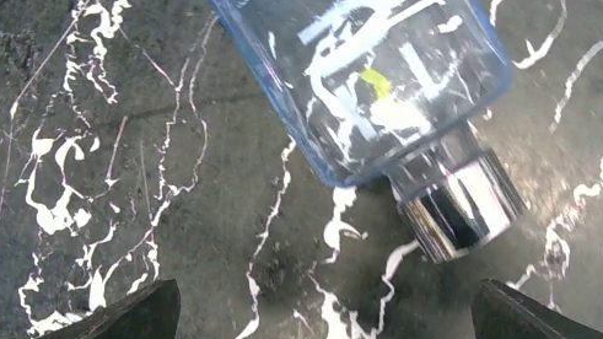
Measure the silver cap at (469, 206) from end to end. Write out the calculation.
Actual span ≈ 3.2 cm
Endpoints: (417, 238), (510, 183)
Apparent span = √((510 - 417)² + (238 - 183)²) = 108 px
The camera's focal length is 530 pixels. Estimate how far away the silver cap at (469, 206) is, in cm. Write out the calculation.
Distance from the camera = focal length × actual span / apparent span = 530 × 3.2 / 108 = 15.7 cm
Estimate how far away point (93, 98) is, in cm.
21.4
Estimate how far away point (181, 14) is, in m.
0.205
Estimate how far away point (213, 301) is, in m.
0.214
